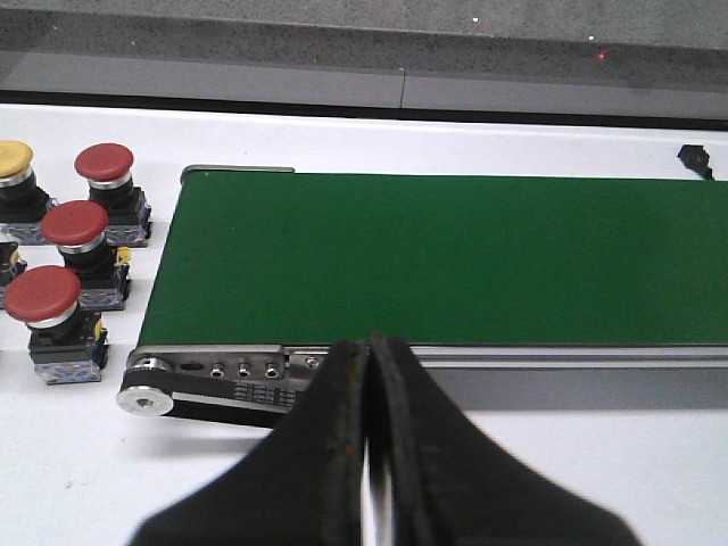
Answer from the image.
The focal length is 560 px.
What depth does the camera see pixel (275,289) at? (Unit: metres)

0.326 metres

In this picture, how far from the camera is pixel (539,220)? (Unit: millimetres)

384 millimetres

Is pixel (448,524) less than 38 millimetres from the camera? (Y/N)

N

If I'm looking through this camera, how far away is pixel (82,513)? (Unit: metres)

0.299 metres

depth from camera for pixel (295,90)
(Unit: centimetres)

56.3 centimetres

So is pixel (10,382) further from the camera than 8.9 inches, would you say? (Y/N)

Y

